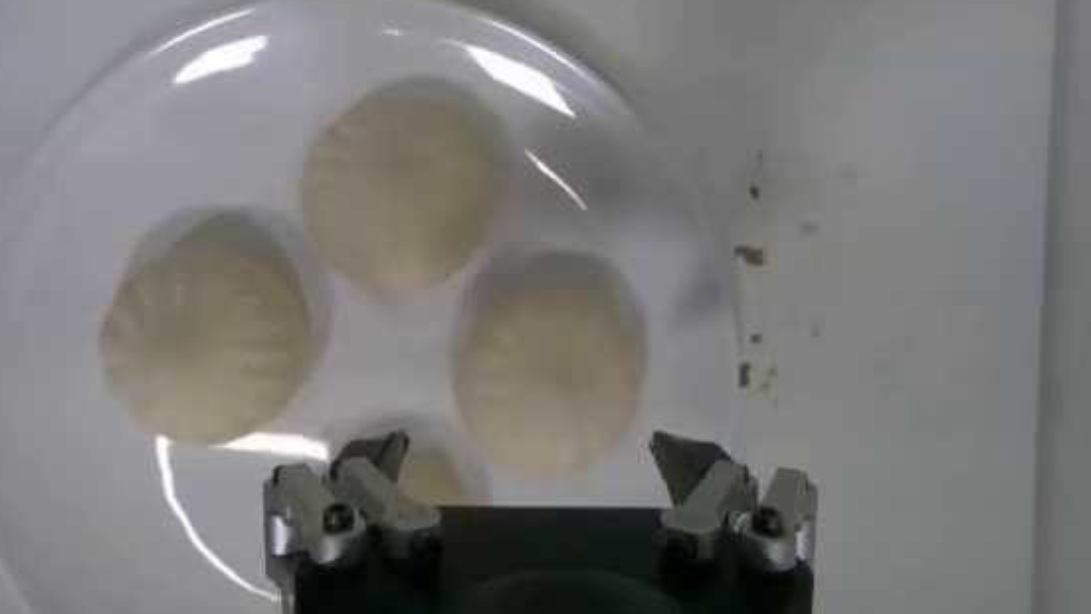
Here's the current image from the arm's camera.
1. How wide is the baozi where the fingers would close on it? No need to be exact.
9 cm
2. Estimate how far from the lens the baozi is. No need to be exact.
28 cm
